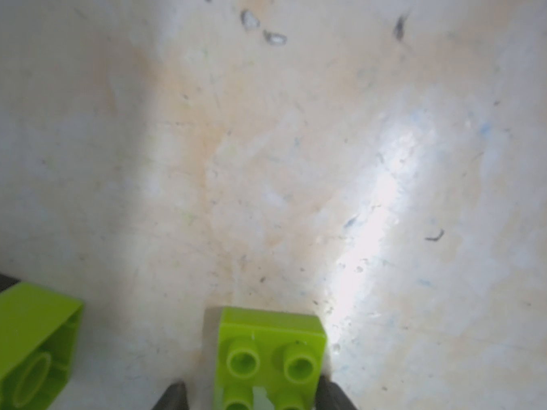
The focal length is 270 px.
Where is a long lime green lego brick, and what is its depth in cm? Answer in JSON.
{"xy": [271, 345], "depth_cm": 7.6}
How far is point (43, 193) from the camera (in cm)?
7.2
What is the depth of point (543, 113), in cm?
7.0
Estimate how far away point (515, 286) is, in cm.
8.3
